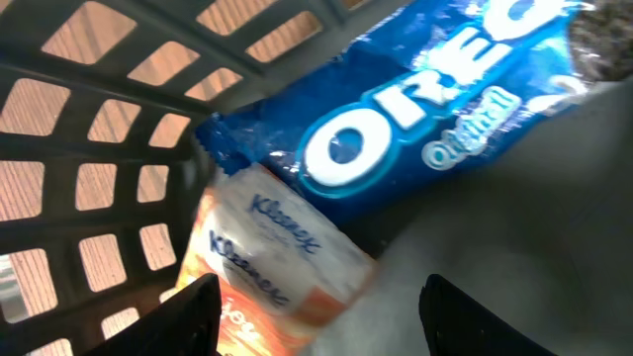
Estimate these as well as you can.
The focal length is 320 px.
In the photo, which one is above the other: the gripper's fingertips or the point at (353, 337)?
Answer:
In the photo, the gripper's fingertips are above the point at (353, 337).
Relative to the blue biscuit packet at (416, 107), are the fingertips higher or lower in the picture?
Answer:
The fingertips are lower in the picture.
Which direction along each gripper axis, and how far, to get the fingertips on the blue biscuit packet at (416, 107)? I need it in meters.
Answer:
Go 0.03 m right, 0.05 m up and 0.03 m forward.
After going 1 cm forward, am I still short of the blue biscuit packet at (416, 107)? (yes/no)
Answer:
Yes.
